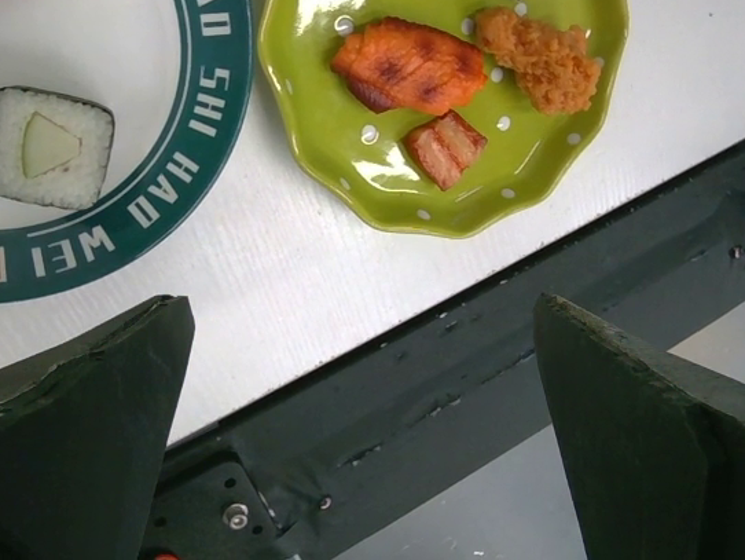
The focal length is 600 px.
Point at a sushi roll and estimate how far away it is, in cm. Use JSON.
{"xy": [51, 130], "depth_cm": 21.6}
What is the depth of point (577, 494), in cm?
11.9
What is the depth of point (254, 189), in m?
0.28
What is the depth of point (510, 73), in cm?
30.7
